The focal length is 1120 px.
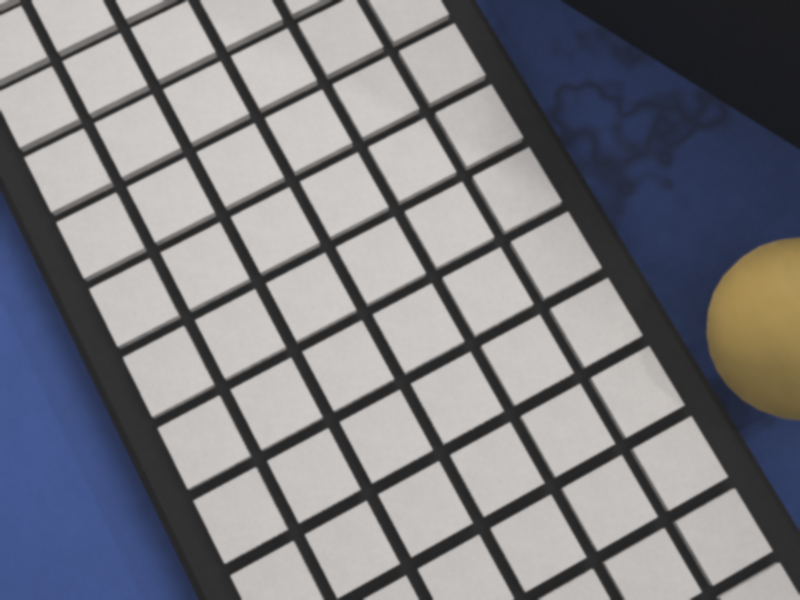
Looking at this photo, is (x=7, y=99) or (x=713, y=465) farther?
(x=7, y=99)

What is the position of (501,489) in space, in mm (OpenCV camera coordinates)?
(23, 44, 258)

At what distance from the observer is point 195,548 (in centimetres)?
25.7

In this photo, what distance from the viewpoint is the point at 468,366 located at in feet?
0.87

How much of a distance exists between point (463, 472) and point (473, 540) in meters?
0.02

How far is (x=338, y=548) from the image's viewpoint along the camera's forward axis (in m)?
0.26

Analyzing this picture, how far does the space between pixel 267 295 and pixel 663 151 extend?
4.37 inches

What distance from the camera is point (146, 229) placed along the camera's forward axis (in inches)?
10.83

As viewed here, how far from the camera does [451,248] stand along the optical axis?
271mm

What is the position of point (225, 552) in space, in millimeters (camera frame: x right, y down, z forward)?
(-40, 57, 254)

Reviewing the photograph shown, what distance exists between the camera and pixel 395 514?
256 millimetres

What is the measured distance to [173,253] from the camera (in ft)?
0.89

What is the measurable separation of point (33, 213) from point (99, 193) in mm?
17

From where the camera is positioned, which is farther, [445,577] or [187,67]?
[187,67]

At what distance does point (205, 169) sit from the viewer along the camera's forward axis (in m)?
0.28

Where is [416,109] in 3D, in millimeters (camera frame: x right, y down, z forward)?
(4, -48, 279)

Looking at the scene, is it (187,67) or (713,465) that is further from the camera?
(187,67)

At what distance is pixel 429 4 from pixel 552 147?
4.9 centimetres

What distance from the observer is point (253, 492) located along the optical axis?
0.26m

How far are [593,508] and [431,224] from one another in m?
0.08

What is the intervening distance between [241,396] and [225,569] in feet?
0.13
